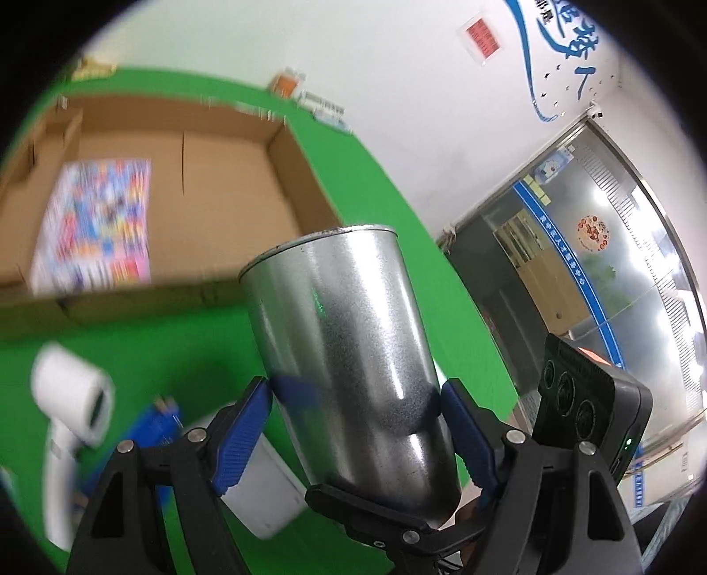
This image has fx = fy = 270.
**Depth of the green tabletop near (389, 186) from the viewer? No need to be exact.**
763 millimeters

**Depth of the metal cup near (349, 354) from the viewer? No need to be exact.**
100 millimeters

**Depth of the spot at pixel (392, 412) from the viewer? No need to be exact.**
99 millimeters

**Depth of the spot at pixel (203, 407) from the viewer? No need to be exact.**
199 millimeters

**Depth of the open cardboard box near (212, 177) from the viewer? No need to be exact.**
320 millimeters

